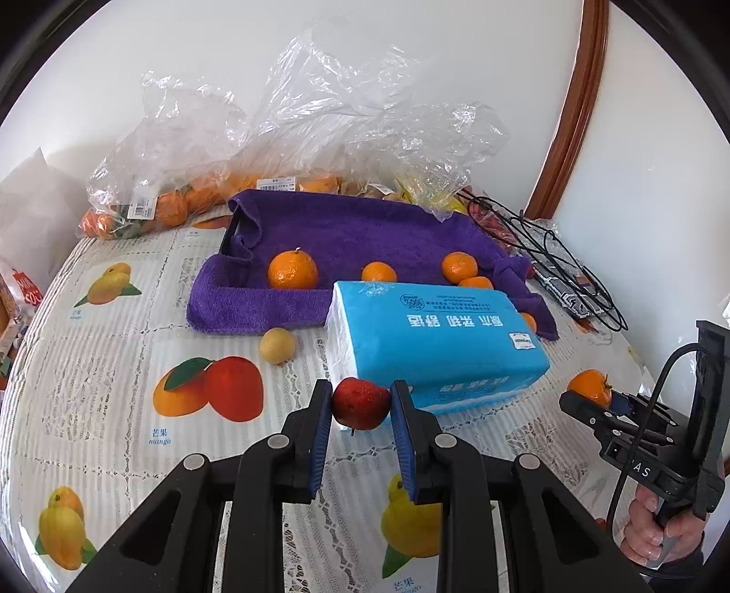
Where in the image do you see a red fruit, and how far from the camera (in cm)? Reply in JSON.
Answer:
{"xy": [360, 403], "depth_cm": 10.8}

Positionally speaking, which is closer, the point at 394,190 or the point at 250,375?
the point at 250,375

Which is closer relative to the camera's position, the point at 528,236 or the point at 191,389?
the point at 191,389

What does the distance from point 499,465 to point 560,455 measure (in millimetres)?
188

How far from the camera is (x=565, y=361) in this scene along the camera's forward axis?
268 millimetres

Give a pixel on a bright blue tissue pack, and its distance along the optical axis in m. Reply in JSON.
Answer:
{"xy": [437, 337], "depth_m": 0.164}

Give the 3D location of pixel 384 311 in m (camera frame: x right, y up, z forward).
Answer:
(0.015, 0.003, 0.169)

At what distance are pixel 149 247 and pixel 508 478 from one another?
0.371 m

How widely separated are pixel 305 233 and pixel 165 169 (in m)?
0.188

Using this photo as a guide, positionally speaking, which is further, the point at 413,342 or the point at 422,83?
the point at 422,83

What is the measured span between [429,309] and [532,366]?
88mm

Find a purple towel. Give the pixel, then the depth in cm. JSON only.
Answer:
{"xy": [346, 232], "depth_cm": 34.5}

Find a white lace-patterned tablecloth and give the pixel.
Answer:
(105, 365)

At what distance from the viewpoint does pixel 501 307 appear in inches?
7.99

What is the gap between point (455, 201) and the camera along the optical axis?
434 mm

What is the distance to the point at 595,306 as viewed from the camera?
367 mm

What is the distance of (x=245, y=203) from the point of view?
29.3 centimetres

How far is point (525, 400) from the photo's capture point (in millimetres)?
217

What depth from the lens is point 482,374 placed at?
15.7 cm

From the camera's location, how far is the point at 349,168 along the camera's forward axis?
1.153 ft

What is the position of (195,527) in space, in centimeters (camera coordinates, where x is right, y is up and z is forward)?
(-3.8, -4.8, 4.2)
